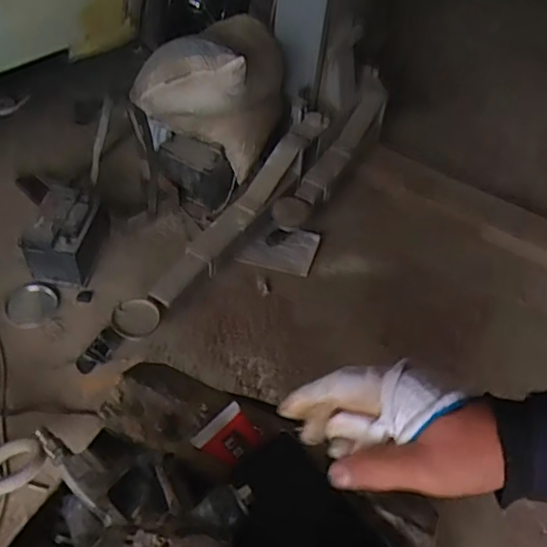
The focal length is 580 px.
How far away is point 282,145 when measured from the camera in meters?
1.982

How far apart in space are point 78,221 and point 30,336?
0.355 m

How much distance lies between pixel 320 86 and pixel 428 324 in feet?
2.906

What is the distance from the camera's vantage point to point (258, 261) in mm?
1837

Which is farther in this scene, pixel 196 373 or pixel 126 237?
pixel 126 237

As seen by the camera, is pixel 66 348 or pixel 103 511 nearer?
pixel 103 511

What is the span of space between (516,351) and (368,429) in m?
1.635

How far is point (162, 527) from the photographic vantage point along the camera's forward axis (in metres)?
0.359

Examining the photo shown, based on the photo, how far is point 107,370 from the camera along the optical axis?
158.2cm

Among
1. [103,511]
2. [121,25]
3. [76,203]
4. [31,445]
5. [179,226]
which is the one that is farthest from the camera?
[121,25]

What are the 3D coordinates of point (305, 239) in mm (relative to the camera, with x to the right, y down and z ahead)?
(105, -112, 1908)

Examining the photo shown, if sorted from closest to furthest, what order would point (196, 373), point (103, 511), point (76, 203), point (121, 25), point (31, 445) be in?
1. point (103, 511)
2. point (31, 445)
3. point (196, 373)
4. point (76, 203)
5. point (121, 25)

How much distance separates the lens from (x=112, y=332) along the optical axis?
5.304ft

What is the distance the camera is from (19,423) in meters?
1.449

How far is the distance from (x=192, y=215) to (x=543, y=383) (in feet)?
4.273

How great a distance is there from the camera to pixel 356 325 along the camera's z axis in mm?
1836

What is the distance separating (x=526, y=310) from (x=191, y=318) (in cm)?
103.5

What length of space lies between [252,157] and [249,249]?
0.338 m

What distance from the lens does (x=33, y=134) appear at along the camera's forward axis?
7.197 feet

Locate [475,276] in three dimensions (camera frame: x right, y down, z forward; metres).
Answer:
(0.635, 0.011, 1.840)

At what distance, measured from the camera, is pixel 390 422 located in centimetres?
40.4

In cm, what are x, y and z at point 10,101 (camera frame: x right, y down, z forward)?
(-101.4, -66.2, 225.1)

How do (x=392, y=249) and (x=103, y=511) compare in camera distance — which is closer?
(x=103, y=511)
